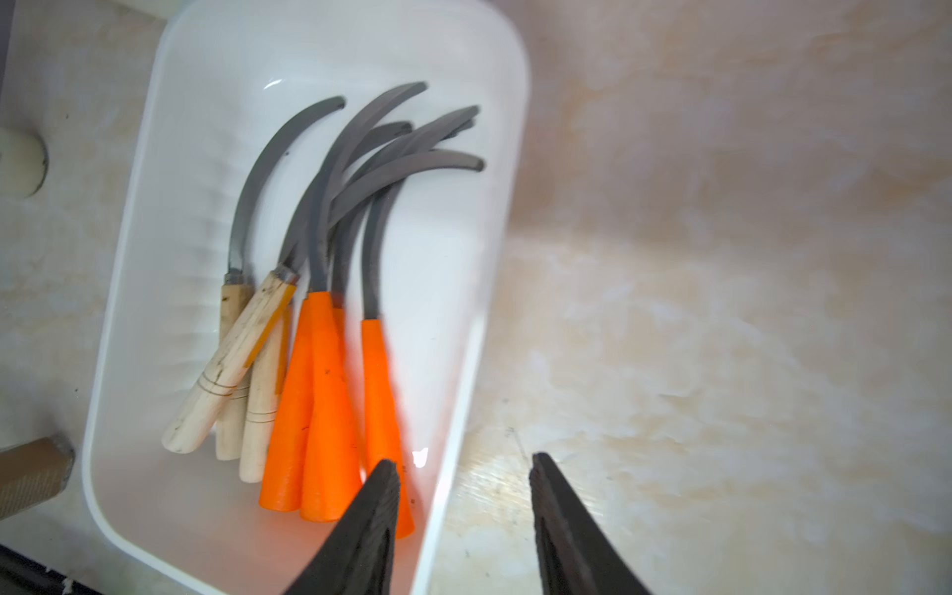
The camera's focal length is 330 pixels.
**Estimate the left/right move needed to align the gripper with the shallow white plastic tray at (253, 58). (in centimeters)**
left: 15.8 centimeters

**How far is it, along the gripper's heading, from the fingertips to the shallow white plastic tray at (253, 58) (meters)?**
around 0.225 meters

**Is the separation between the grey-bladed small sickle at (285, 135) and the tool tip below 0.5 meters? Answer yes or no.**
yes

